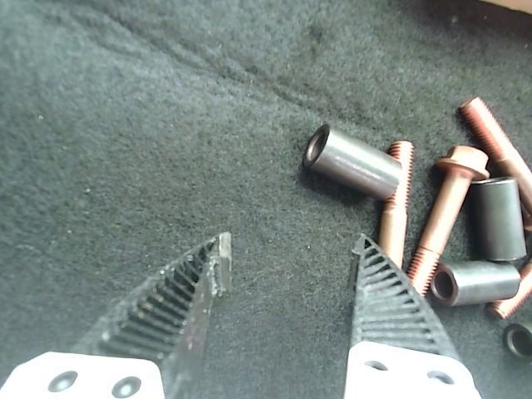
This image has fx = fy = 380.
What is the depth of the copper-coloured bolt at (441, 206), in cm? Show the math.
Physical size: about 5.6 cm
Edge pixels: (408, 270), (473, 147)
Apparent size = sqrt((473 - 408)^2 + (270 - 147)^2) = 139 px
Distance = focal length * physical size / apparent size = 380 * 5.6 / 139 = 15.3 cm
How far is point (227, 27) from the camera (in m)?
0.14
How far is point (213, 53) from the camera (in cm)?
14.1
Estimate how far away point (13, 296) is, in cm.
12.5
